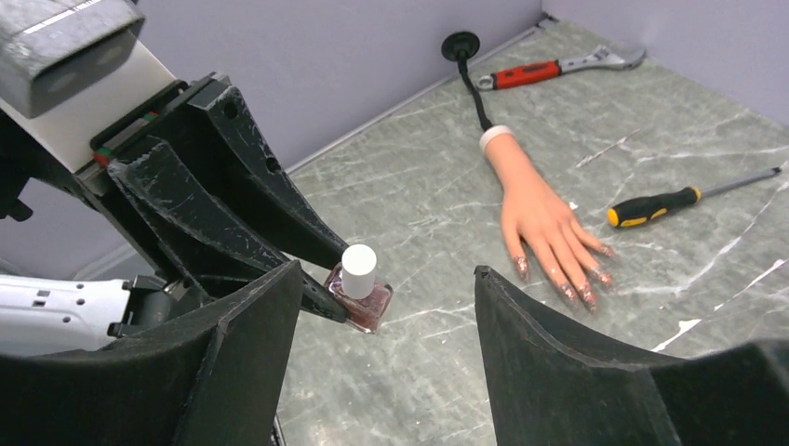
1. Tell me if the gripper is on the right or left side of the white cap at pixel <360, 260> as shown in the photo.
right
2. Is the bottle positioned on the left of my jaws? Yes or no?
Yes.
